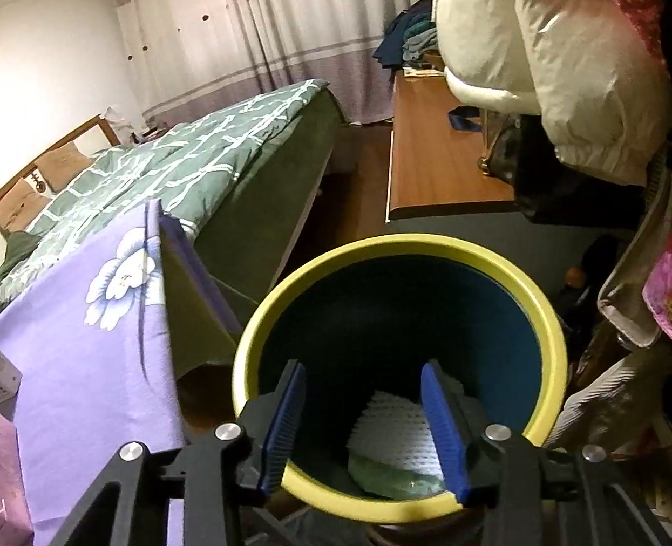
how far away is pixel <562, 58> from the camera in this shot
Report lengths in meters. Answer in JSON. Answer: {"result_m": 0.13}
How far off is pixel <284, 292> from pixel <92, 409>? Report lengths in meters. Answer in JSON. Answer: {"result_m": 0.18}
What's the range from the camera to pixel <284, 292>? Report lengths in meters. Answer in JSON. Answer: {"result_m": 0.28}
Any idea how far pixel <416, 69> is from pixel <419, 469>? Report lengths in meters. Answer in JSON. Answer: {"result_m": 1.87}
Quick check: how far is pixel <388, 3> from pixel <562, 58>? Report lengths in meters. Answer in JSON. Answer: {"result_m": 2.78}
Depth to pixel <255, 63>, please. Report lengths in meters. Answer in JSON. Answer: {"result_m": 2.46}
